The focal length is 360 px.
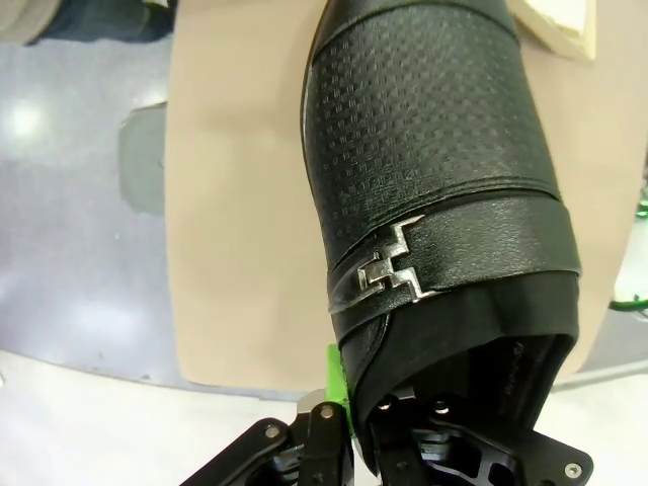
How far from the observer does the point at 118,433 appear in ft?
4.789

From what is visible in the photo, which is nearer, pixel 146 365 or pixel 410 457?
pixel 410 457

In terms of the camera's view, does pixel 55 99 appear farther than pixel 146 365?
No

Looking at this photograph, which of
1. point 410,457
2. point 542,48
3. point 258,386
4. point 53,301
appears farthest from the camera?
point 53,301

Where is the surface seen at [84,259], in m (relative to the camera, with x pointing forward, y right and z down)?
(1.233, -0.981, -0.012)

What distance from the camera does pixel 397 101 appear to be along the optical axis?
0.339 feet

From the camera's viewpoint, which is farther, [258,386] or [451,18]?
[258,386]

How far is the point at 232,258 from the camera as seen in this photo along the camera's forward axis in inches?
14.65

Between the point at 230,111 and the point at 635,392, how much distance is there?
2.386 metres

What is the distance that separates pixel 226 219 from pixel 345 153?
267 mm

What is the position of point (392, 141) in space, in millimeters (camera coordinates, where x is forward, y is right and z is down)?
(105, 18, -36)

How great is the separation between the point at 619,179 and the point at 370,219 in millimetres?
458

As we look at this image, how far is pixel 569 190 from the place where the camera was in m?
0.369

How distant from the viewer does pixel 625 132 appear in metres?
0.341

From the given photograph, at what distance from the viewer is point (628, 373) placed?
1.657 meters

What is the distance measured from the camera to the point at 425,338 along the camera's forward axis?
0.092 metres

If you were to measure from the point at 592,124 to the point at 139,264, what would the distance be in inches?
54.98

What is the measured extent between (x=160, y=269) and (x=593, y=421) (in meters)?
2.060

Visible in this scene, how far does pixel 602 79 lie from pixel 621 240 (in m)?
0.221

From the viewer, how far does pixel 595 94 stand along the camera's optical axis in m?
0.324

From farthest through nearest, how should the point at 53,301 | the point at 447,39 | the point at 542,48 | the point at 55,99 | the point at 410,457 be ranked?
the point at 53,301
the point at 55,99
the point at 542,48
the point at 447,39
the point at 410,457

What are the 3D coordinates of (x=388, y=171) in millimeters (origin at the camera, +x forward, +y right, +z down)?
(105, 17, -27)

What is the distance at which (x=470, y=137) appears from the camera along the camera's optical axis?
0.098 meters
